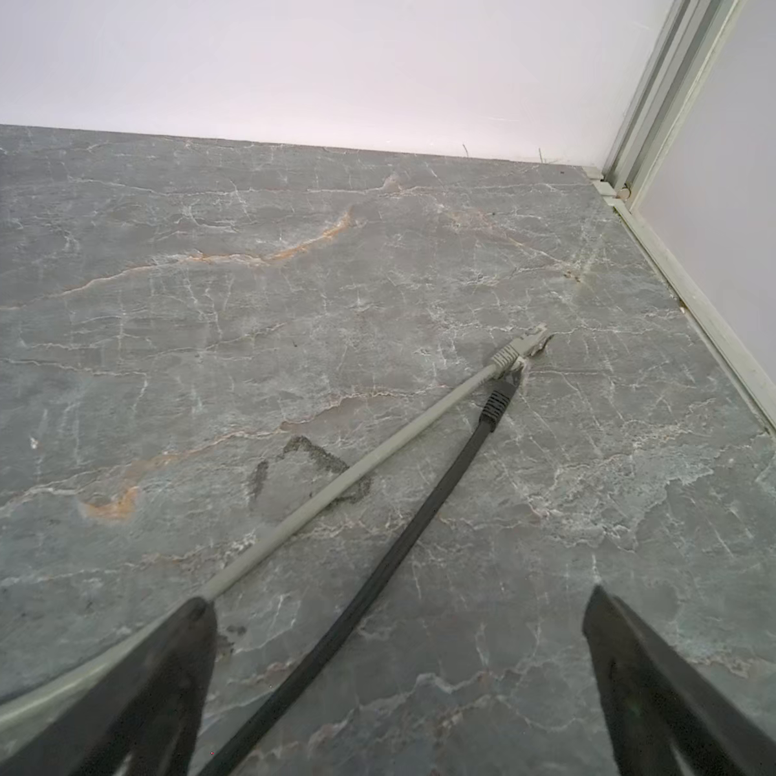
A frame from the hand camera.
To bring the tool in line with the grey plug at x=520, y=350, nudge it right.
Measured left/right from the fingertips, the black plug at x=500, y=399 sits five centimetres to the right.
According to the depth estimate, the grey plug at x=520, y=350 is twenty-three centimetres from the camera.
